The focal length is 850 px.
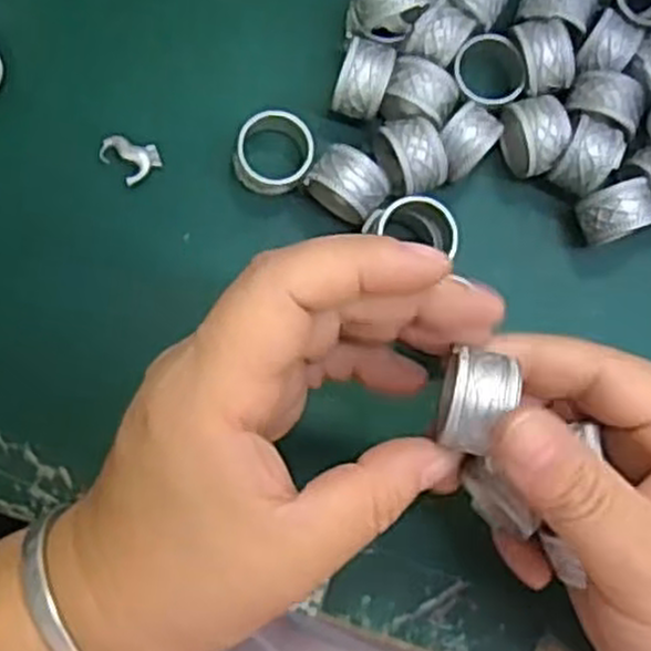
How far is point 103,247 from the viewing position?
305mm

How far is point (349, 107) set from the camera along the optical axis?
301mm

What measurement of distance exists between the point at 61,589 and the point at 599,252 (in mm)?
219

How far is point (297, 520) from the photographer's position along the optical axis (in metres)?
0.210

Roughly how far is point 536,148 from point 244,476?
0.549 ft

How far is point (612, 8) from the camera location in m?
0.307

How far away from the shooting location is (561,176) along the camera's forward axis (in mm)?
305

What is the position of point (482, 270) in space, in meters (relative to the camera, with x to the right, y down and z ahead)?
(0.058, -0.021, 0.319)

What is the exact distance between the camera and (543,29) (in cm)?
30.2

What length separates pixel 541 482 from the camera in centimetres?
21.4

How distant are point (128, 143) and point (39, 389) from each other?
0.094 meters

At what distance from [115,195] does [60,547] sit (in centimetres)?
13.6

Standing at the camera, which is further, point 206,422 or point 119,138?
point 119,138

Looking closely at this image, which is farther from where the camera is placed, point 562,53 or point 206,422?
point 562,53

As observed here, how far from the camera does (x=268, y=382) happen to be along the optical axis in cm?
19.9

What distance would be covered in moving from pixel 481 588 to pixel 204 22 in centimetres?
23.2

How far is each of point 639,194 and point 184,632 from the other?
20.9cm

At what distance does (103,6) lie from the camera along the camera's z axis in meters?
0.317

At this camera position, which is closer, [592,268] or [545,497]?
[545,497]

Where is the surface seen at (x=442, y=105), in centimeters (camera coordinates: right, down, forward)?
(4.1, -7.8, 29.8)

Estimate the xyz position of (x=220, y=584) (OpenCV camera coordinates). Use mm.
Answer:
(-25, 61, 206)
